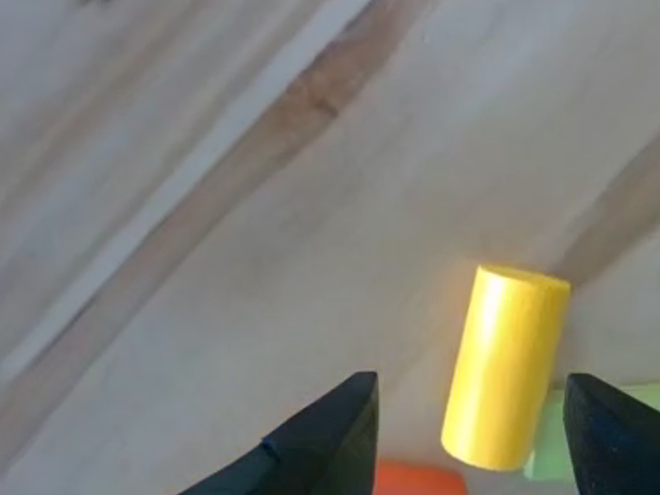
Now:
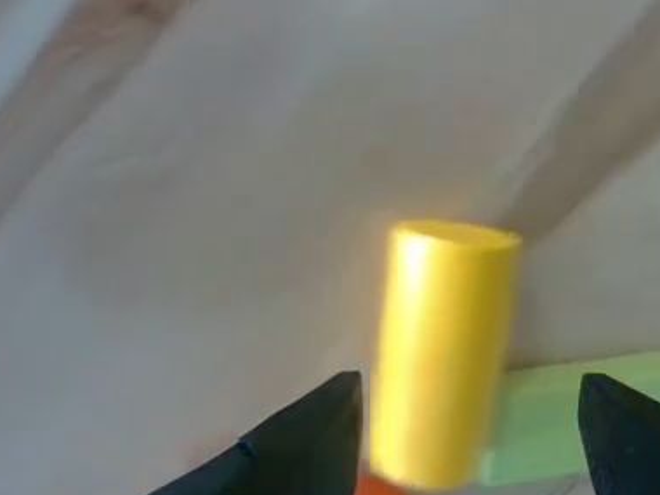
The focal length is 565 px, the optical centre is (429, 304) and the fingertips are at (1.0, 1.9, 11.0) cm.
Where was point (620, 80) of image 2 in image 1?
[649, 171]
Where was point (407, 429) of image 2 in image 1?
[476, 422]
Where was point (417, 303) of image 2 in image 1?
[493, 326]
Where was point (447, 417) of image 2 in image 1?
[508, 415]
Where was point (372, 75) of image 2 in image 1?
[472, 159]
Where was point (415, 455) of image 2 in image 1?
[480, 445]
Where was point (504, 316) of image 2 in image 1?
[557, 340]
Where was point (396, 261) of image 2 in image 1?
[478, 295]
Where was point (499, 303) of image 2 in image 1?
[554, 329]
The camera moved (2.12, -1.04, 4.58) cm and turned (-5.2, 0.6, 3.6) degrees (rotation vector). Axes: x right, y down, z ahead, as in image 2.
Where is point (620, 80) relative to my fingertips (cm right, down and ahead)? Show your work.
Same point in image 1: (649, 171)
Lens distortion: small
Corrected for the turn = (649, 171) rotated by (5.2, -0.6, -3.6) degrees = (637, 102)
Parallax in y = 102 - 80 = 22 px
Pixels from centre = 102 - 304 = -202 px
Depth = (focal length * move down - pixels from centre * move ahead) / parallax = (565 * (-1.04) - (-202) * 4.58) / 22 = (-587.6 - (-925.16)) / 22 = 337.56 / 22 = 15.3 cm
Right of the camera = (x - centre x) * depth / focal length = (620 - 429) * 15.3 / 565 = 5.2 cm
Down from the camera = (y - centre y) * depth / focal length = (80 - 304) * 15.3 / 565 = -6.1 cm
Offset = (right, down, depth) - fingertips = (5.2, -6.1, 15.3) - (1.0, 1.9, 11.0) = (4.2, -8.0, 4.3) cm
Between the fingers? no
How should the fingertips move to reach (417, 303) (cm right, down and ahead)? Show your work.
Same point in image 1: (493, 326)
Lens distortion: small
Corrected for the turn = (493, 326) rotated by (5.2, -0.6, -3.6) degrees = (487, 271)
Parallax in x = 487 - 417 = 70 px
Pixels from centre = 487 - 429 = 58 px
Depth = (focal length * move right - pixels from centre * move ahead) / parallax = (565 * 2.12 - 58 * 4.58) / 70 = (1197.8 - 265.64) / 70 = 932.16 / 70 = 13.3 cm
Right of the camera = (x - centre x) * depth / focal length = (417 - 429) * 13.3 / 565 = -0.3 cm
Down from the camera = (y - centre y) * depth / focal length = (303 - 304) * 13.3 / 565 = 0.0 cm
Offset = (right, down, depth) - fingertips = (-0.3, 0.0, 13.3) - (1.0, 1.9, 11.0) = (-1.3, -1.9, 2.3) cm
Between the fingers? no
